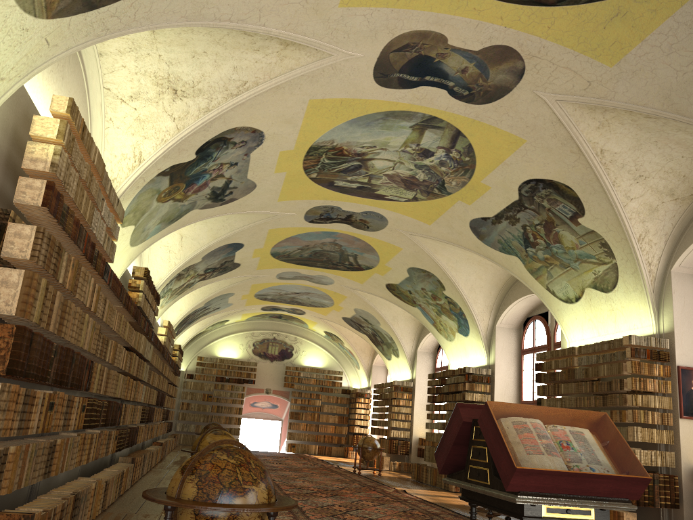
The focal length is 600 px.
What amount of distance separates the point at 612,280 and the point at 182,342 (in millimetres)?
24786

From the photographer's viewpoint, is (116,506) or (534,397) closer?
(116,506)

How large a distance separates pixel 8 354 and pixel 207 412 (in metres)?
28.8

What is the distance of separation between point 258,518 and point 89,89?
24.5 feet

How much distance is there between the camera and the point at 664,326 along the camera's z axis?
39.8ft

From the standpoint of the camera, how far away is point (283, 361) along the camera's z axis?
35602mm

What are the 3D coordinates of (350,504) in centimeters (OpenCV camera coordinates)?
(8, 506, 1308)

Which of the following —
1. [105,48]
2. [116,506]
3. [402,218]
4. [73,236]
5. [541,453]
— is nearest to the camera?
[541,453]

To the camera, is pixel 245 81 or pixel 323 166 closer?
pixel 245 81

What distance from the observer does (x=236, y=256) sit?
20.3 meters

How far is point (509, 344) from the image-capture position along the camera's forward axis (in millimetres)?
19593

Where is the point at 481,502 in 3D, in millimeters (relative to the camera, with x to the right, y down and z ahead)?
(1312, 2234, 5829)

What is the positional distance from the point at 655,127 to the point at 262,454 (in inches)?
948

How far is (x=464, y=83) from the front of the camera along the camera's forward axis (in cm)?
1029

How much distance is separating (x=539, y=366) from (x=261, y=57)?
998 centimetres

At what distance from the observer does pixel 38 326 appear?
6.45m

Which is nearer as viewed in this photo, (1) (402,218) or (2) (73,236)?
(2) (73,236)

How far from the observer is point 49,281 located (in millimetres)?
6925

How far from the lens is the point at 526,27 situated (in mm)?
8741

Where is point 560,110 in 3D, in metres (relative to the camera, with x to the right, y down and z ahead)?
(3.68, -2.79, 10.33)

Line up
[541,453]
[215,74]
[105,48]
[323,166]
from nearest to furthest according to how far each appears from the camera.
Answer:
[541,453]
[105,48]
[215,74]
[323,166]

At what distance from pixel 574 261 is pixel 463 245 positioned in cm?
354

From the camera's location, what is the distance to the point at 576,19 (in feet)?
27.5
